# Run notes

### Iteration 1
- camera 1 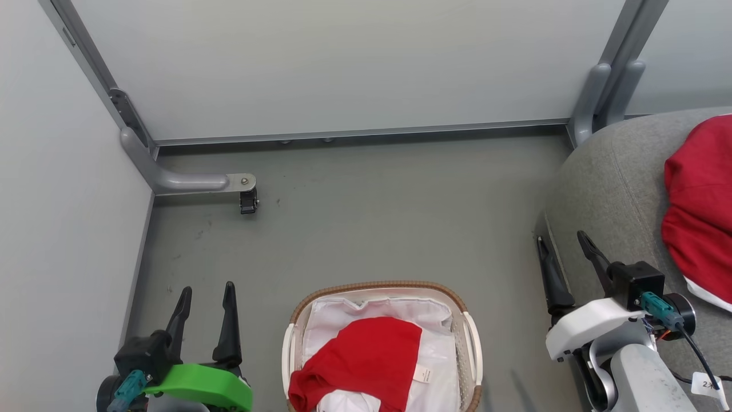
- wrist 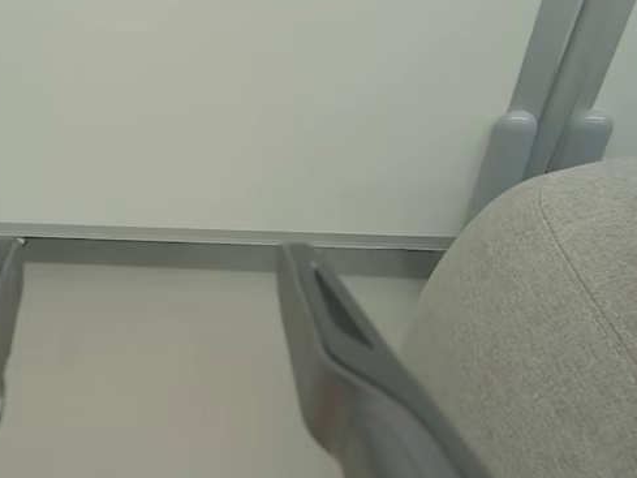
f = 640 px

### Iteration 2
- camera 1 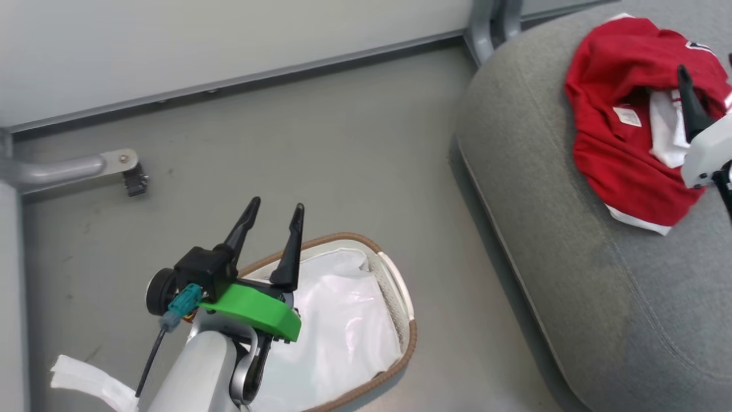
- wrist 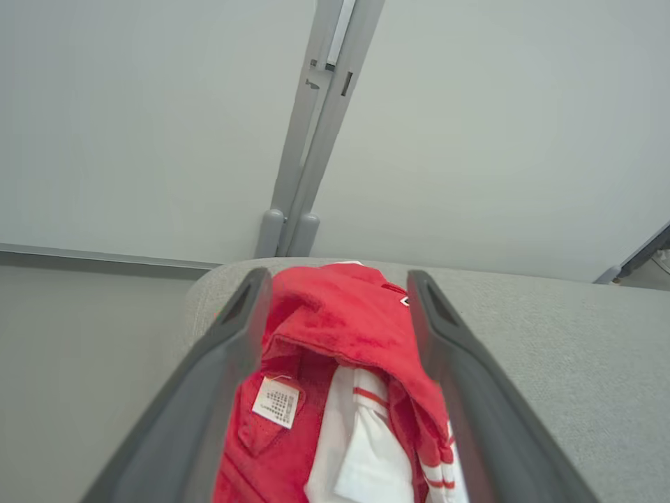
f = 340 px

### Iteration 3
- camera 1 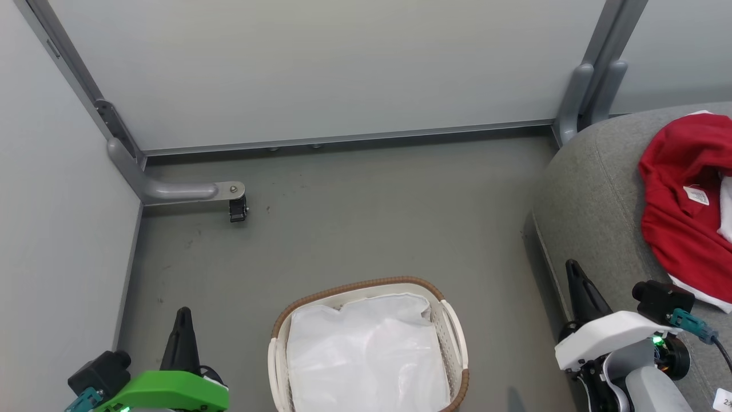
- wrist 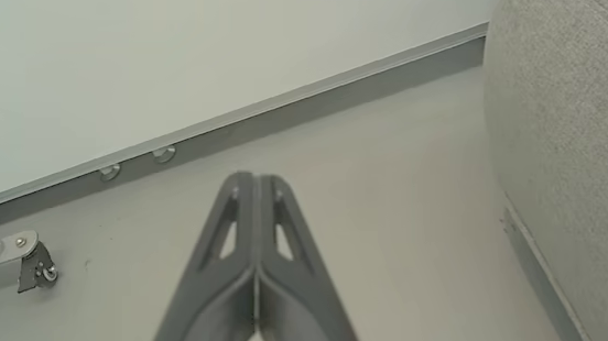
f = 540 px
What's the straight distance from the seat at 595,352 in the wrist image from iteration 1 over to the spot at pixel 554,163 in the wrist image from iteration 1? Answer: It's about 16.5 inches.
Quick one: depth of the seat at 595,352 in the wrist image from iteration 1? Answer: 13.0 inches from the camera.
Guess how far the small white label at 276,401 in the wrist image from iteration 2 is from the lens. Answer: 8.2 inches from the camera.
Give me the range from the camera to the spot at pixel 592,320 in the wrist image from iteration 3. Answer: 14.2 inches.
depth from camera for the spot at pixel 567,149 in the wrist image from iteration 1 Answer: I'd say 27.7 inches.
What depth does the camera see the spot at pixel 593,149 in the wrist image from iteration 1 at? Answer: 27.7 inches, roughly.
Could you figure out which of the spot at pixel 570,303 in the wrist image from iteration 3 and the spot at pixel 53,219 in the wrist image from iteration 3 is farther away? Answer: The spot at pixel 53,219 in the wrist image from iteration 3 is further away.
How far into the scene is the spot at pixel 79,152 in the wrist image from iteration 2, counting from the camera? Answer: Estimated at 19.9 inches.
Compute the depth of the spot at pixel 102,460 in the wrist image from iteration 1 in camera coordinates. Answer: Maybe 22.7 inches.
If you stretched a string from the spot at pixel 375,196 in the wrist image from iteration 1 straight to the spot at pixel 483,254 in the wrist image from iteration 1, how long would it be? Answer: approx 12.6 inches
